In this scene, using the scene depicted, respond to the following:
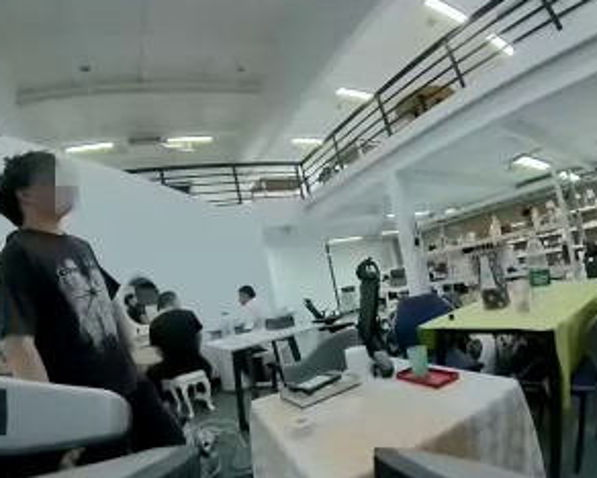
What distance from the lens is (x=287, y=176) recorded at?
20.672 ft

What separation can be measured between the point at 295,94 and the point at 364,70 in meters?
1.300

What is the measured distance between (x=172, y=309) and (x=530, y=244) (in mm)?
2691

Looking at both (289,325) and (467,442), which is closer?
(467,442)

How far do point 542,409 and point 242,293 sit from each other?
275.1 centimetres

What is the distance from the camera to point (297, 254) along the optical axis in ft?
21.183

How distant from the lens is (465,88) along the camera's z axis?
3.120 meters

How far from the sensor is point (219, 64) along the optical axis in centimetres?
520.1

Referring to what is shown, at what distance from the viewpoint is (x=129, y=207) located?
126.58 inches

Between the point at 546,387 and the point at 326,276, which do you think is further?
the point at 326,276

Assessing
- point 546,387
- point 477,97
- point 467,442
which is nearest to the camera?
point 467,442

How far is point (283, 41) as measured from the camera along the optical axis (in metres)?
5.005

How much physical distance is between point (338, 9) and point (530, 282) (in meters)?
4.699

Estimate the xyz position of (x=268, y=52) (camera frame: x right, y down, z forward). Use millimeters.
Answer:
(-485, -3275, 5124)

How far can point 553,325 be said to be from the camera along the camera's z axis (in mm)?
841

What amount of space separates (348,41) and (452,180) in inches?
107.30

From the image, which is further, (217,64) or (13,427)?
(217,64)

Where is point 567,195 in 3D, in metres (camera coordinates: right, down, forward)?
(2.839, -0.574, 2.756)

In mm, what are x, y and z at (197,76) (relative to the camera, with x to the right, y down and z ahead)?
(-1799, -3022, 5337)

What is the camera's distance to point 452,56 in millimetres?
3401

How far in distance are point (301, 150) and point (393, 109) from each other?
2.591 meters

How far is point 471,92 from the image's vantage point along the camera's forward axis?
3.046 m

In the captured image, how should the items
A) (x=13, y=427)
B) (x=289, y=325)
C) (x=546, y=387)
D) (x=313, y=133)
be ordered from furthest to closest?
1. (x=313, y=133)
2. (x=289, y=325)
3. (x=546, y=387)
4. (x=13, y=427)
